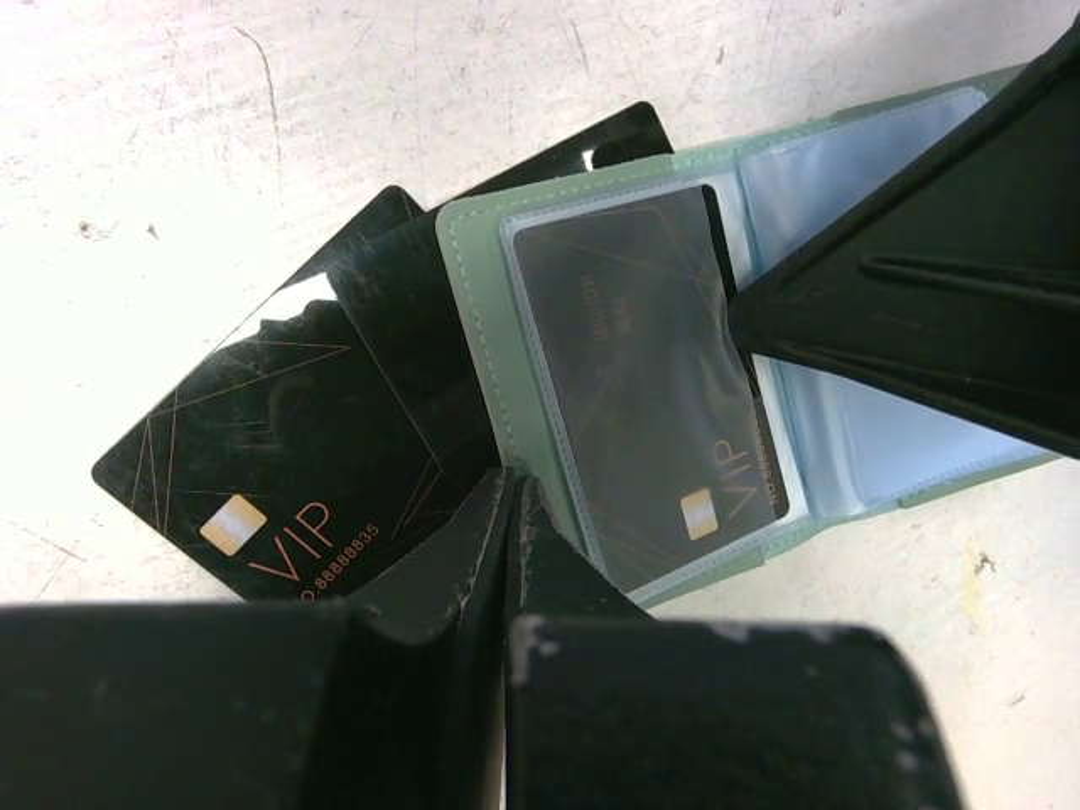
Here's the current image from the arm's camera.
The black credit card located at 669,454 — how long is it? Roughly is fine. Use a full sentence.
The real-world length of the black credit card located at 669,454 comes to approximately 87 mm.
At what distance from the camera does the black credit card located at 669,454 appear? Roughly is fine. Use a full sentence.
From where the picture was taken, the black credit card located at 669,454 is about 158 mm away.
